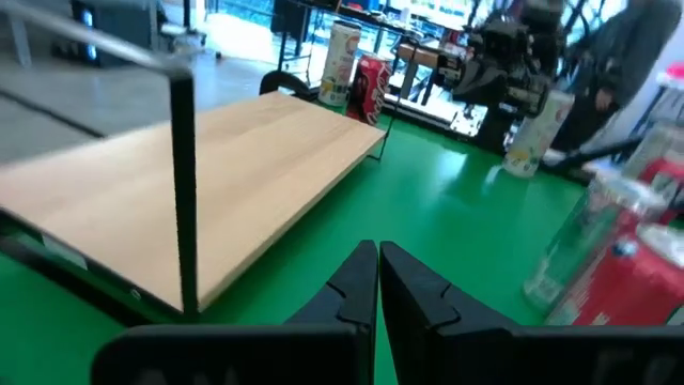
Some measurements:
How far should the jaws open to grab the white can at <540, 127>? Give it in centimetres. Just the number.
5.5

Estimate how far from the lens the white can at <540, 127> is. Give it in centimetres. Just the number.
58.6

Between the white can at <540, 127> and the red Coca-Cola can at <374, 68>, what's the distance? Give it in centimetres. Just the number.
30.5

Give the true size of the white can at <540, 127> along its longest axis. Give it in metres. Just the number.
0.152

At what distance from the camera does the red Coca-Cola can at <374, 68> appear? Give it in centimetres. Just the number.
62.5

